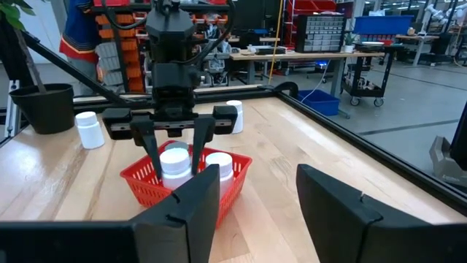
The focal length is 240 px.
What width must the gripper clear to close on the white cap at pixel (176, 156)? Answer: 3.5 centimetres
Tell me the distance from the viewpoint to the bottle at pixel (90, 131). Answer: 46.7 centimetres
